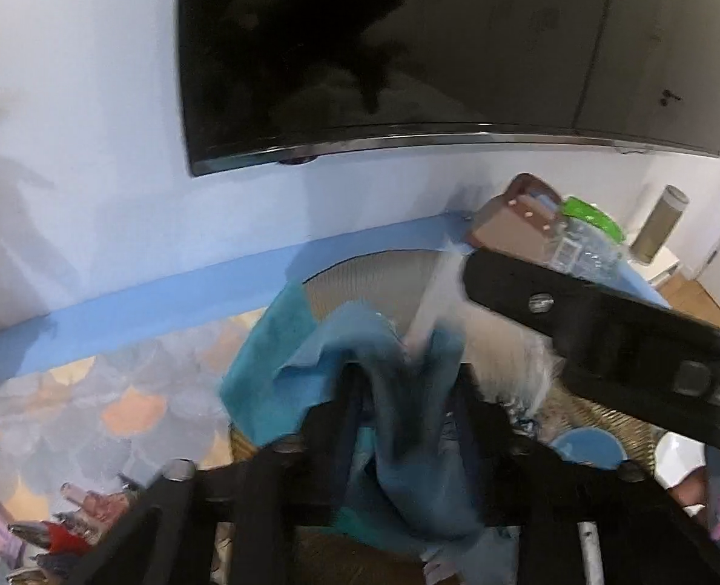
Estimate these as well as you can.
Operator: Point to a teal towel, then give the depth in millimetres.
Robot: <263, 359>, 185mm
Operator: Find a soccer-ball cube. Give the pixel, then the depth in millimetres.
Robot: I can't spot any soccer-ball cube.
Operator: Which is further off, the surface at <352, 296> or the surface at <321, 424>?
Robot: the surface at <352, 296>
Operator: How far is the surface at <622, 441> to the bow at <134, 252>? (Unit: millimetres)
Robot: I can't see the bow here.
